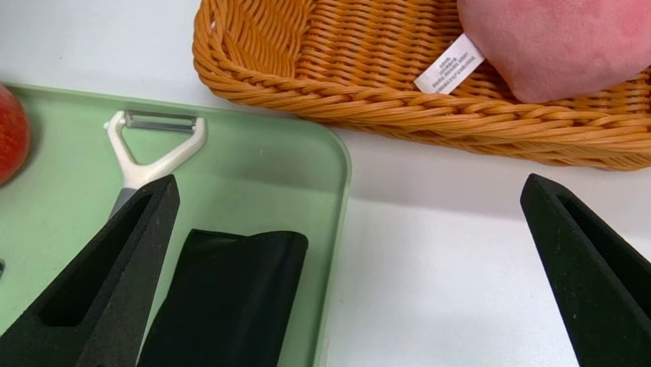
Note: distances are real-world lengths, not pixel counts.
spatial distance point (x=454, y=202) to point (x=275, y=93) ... 14.5 centimeters
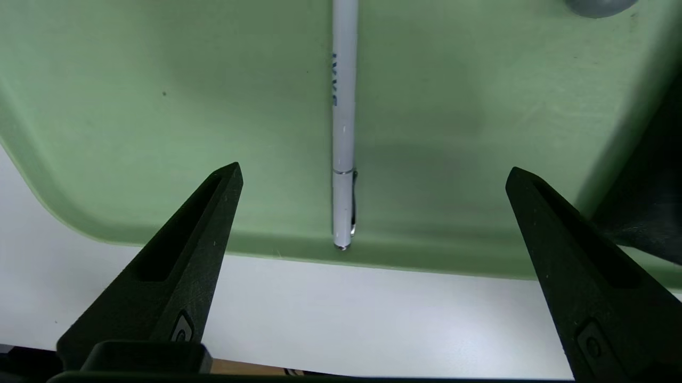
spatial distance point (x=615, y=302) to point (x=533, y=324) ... 15.7 centimeters
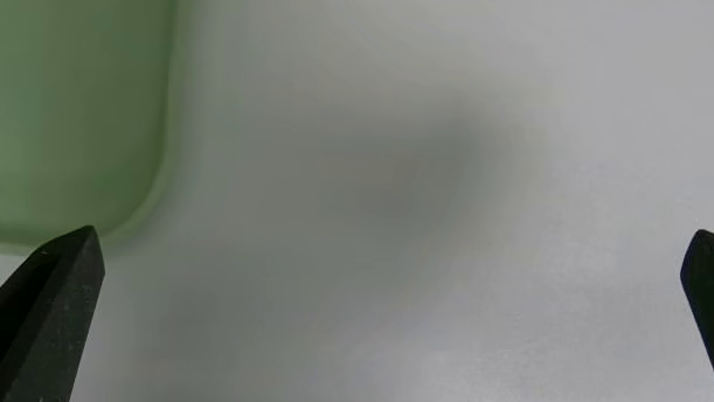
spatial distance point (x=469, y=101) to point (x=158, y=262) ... 10.4 centimeters
